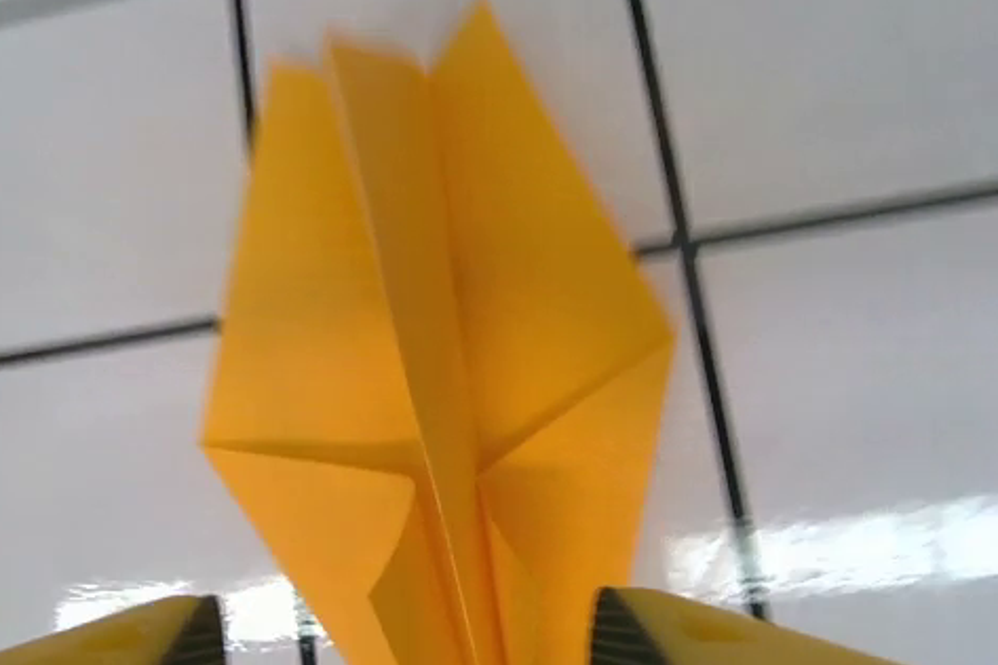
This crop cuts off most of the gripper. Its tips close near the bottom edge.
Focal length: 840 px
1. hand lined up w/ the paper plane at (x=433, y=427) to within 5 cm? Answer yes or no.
yes
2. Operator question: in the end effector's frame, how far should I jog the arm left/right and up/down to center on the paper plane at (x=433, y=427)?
right: 0.7 cm; down: 2.6 cm
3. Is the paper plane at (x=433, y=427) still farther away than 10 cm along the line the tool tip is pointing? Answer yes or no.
no
